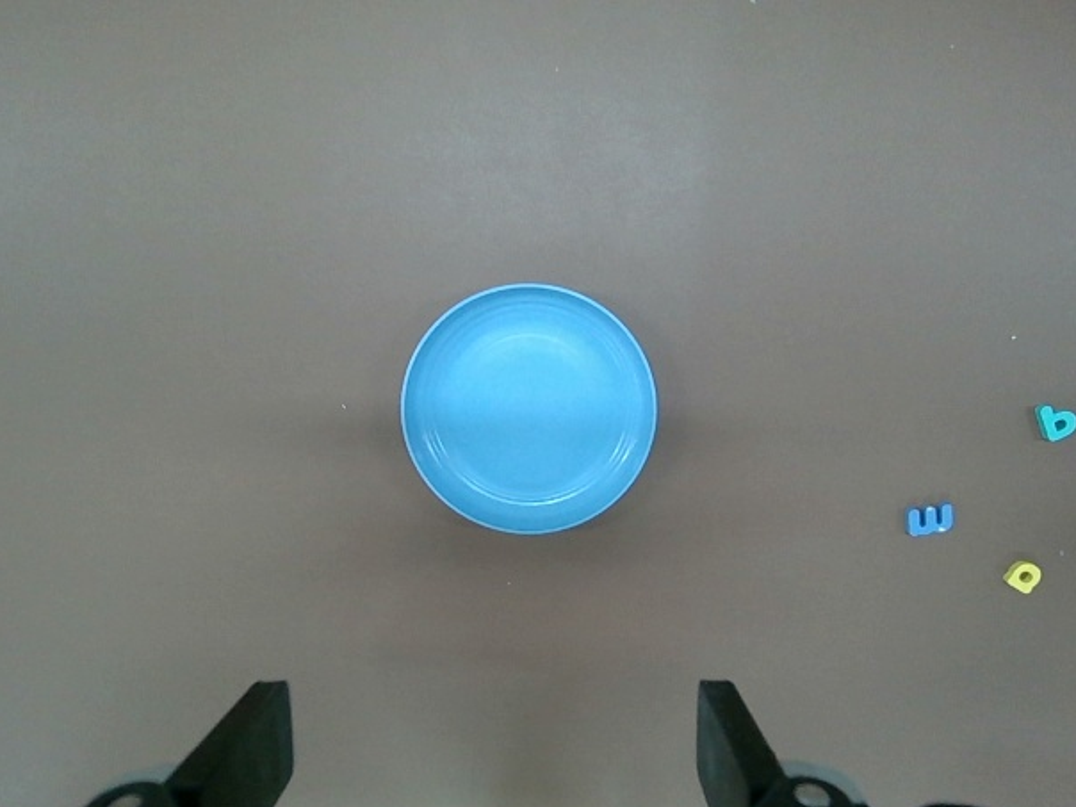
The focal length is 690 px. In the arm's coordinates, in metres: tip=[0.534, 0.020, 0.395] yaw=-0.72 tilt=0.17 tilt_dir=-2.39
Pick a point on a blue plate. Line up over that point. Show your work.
Blue plate: at (528, 401)
Spot straight below the gripper: (534, 386)
Gap right in the picture ~ -0.006 m
Gap up in the picture ~ -0.012 m
Picture right, in the arm's axes = (cos(yaw), sin(yaw)) = (cos(-0.72), sin(-0.72)) = (0.752, -0.659)
Picture up, in the arm's axes = (-sin(yaw), cos(yaw)) = (0.659, 0.752)
Move = gap right * picture right + gap up * picture up = -0.006 * (0.752, -0.659) + (-0.012) * (0.659, 0.752) = (-0.012, -0.005) m
New position = tip + move = (0.534, 0.020) + (-0.012, -0.005) = (0.522, 0.015) m
Distance to move = sqrt((-0.012)**2 + (-0.005)**2) = 0.013 m
Already lined up (within 0.02 m)? 0.013 < 0.02, so yes
